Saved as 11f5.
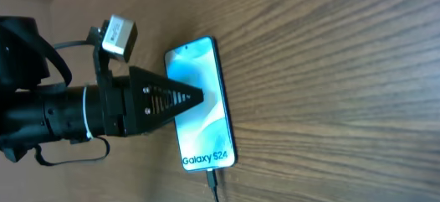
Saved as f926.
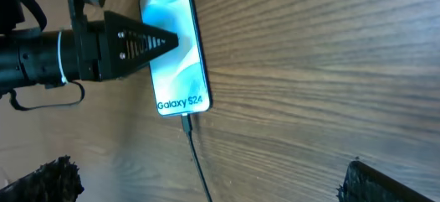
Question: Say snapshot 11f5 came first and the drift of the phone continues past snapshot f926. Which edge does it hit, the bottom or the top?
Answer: the top

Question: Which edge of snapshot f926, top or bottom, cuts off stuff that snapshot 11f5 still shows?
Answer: top

